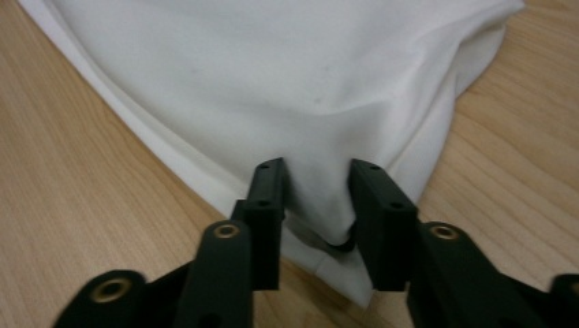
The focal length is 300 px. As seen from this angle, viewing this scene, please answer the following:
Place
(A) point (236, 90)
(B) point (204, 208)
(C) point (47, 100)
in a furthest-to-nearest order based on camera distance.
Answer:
1. (C) point (47, 100)
2. (A) point (236, 90)
3. (B) point (204, 208)

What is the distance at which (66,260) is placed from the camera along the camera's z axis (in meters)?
0.113

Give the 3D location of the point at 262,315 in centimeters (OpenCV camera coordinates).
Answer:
(-0.9, 5.2, 10.2)

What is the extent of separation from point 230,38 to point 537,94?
0.156 m

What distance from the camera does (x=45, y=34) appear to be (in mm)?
180

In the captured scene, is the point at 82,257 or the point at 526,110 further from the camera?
the point at 526,110

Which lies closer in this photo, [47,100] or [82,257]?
[82,257]

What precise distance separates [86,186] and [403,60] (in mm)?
153

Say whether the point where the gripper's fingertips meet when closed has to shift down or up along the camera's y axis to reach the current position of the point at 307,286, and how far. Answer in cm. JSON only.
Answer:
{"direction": "down", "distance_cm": 3.6}

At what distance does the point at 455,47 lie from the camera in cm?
13.4

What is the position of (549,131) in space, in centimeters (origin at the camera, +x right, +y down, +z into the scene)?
(11.8, -1.4, 13.3)

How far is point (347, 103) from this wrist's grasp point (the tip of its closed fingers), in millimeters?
37

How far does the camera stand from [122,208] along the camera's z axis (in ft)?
0.404

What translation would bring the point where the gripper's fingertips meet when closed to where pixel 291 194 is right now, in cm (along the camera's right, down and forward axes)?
(-0.8, 0.3, -1.6)

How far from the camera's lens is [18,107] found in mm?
153

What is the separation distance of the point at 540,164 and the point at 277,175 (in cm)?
11.6

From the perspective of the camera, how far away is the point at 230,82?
0.135 meters

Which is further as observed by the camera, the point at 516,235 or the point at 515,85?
the point at 515,85

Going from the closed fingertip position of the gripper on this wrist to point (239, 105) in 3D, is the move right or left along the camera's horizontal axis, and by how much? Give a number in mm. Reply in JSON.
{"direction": "left", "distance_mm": 29}

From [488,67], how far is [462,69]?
2.5cm

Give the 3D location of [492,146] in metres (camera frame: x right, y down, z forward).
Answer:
(0.090, -0.007, 0.130)

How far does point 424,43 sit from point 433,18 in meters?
0.028

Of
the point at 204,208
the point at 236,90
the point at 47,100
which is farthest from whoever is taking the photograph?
the point at 47,100

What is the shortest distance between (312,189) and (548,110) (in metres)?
0.128

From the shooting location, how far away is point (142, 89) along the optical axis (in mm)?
137

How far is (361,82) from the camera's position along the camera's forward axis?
13.1 cm

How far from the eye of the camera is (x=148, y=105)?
0.131m
